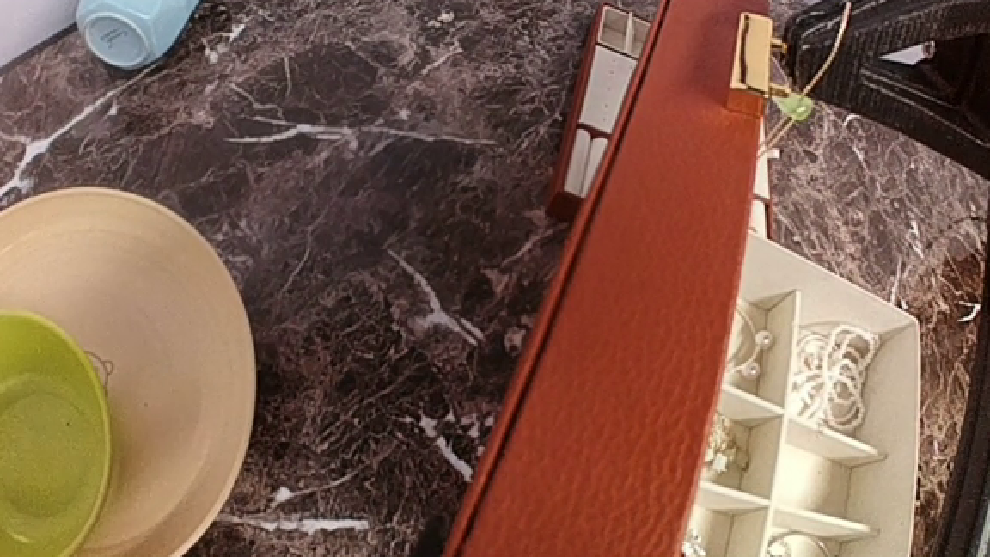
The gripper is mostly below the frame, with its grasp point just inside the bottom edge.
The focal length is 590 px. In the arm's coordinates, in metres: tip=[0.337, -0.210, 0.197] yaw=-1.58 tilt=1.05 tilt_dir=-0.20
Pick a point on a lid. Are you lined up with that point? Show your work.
Lid: at (650, 308)
Spot straight below the gripper: (546, 536)
Gap right in the picture ≈ 0.006 m
Gap up in the picture ≈ 0.030 m
Picture right, in the arm's axes = (cos(yaw), sin(yaw)) = (cos(-1.58), sin(-1.58)) = (-0.009, -1.000)
Picture up, in the arm's axes = (-sin(yaw), cos(yaw)) = (1.000, -0.009)
Move = gap right × picture right + gap up × picture up = 0.006 × (-0.009, -1.000) + 0.030 × (1.000, -0.009) = (0.030, -0.006) m
New position = tip + move = (0.337, -0.210) + (0.030, -0.006) = (0.367, -0.216) m
Distance to move = √(0.030² + (-0.006)²) = 0.031 m
Lined up (within 0.02 m)? 0.031 ≥ 0.02, so no
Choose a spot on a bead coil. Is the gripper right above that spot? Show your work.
Bead coil: at (836, 375)
Spot straight below the gripper: (546, 536)
Gap right in the picture ≈ 0.250 m
Gap up in the picture ≈ 0.099 m
Picture right, in the arm's axes = (cos(yaw), sin(yaw)) = (cos(-1.58), sin(-1.58)) = (-0.009, -1.000)
Picture up, in the arm's axes = (-sin(yaw), cos(yaw)) = (1.000, -0.009)
Move = gap right × picture right + gap up × picture up = 0.250 × (-0.009, -1.000) + 0.099 × (1.000, -0.009) = (0.097, -0.251) m
New position = tip + move = (0.337, -0.210) + (0.097, -0.251) = (0.434, -0.461) m
Distance to move = √(0.097² + (-0.251)²) = 0.269 m
Lined up (within 0.02 m)? 0.269 ≥ 0.02, so no
